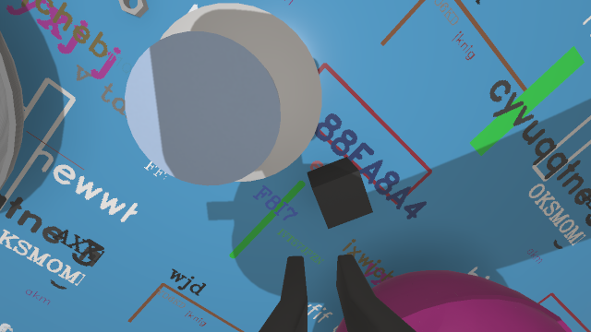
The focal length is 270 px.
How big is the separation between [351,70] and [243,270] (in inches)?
7.02

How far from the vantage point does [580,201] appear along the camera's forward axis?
0.733 ft

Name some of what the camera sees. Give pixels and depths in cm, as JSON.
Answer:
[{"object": "bottle", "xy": [224, 96], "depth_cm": 5.2}, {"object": "block", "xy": [340, 192], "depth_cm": 17.2}, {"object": "nut", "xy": [136, 10], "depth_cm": 15.7}]

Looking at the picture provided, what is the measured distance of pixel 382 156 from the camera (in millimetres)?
201

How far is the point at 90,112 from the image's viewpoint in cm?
17.8

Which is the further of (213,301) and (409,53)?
(213,301)

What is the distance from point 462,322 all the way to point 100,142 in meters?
0.335

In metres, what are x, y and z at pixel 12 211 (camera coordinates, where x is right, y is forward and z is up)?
(-0.208, 0.196, -0.034)

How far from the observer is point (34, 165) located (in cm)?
18.7

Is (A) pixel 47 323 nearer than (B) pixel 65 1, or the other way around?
(B) pixel 65 1

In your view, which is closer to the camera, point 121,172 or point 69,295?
point 121,172

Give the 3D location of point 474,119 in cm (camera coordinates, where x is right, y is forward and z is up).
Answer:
(13.2, 19.6, 3.4)

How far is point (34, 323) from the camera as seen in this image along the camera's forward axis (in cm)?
22.7

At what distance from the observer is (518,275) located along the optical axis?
243 mm

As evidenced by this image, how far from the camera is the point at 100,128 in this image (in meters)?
0.182

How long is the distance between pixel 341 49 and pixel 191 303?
0.776 ft

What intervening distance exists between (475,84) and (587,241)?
0.616ft

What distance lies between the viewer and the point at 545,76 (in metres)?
0.190
